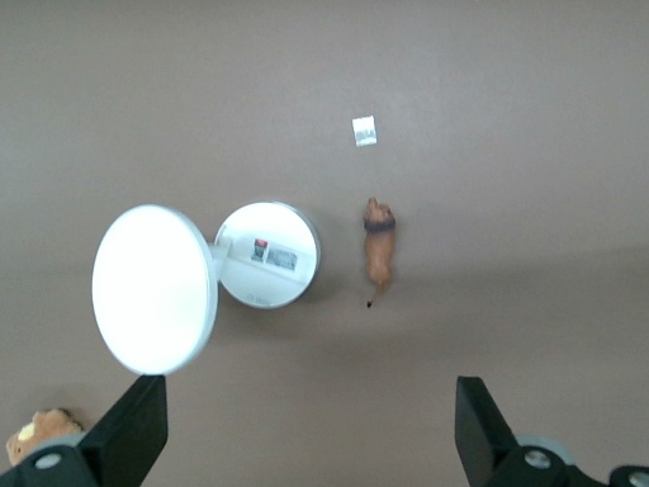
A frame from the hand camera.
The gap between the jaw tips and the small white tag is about 42.7 cm.
